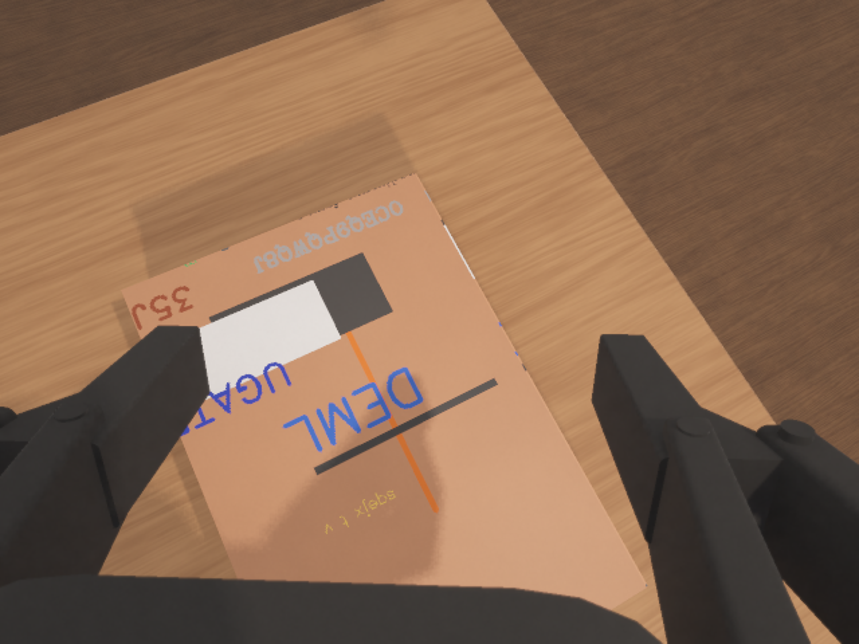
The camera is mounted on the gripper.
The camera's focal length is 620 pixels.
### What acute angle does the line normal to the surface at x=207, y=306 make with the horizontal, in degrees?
approximately 90°

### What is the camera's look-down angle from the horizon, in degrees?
approximately 71°

